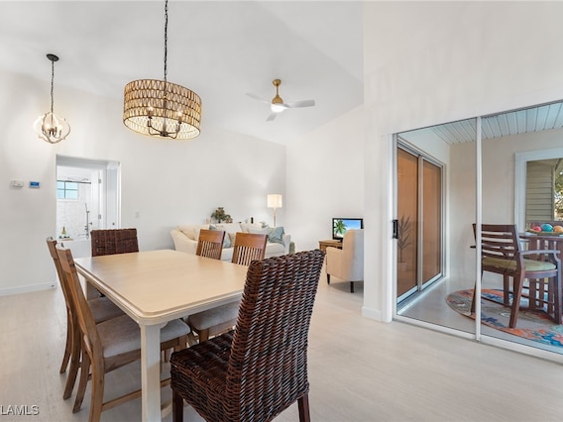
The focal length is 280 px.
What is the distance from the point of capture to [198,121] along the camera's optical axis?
2305mm

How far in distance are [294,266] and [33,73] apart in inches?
192

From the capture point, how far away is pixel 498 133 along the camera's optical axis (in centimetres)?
238

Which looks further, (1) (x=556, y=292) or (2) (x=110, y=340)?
(1) (x=556, y=292)

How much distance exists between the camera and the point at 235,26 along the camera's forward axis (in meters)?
3.39

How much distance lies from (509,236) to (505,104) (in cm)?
109

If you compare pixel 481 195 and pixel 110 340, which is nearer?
pixel 110 340

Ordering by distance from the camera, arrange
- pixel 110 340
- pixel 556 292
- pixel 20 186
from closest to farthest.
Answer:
pixel 110 340 → pixel 556 292 → pixel 20 186

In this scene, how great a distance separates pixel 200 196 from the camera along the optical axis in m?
5.77

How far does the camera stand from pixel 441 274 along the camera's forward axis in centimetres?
302

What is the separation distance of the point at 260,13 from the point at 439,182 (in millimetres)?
2807

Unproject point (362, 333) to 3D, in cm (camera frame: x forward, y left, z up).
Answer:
(258, -76, -114)

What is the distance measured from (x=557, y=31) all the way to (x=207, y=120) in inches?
202

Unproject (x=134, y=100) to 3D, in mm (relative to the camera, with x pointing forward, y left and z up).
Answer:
(2046, 1067, 804)

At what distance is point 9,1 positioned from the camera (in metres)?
2.73

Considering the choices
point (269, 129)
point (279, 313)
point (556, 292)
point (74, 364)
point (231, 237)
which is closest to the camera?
point (279, 313)

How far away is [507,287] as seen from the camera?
7.98ft

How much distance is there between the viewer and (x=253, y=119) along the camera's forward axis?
583 centimetres

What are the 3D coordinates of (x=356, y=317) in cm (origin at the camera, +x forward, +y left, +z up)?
(295, -80, -114)

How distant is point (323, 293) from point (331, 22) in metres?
3.42

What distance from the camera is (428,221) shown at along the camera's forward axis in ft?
10.2

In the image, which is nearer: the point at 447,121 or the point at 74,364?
the point at 74,364

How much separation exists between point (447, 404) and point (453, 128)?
2.24m
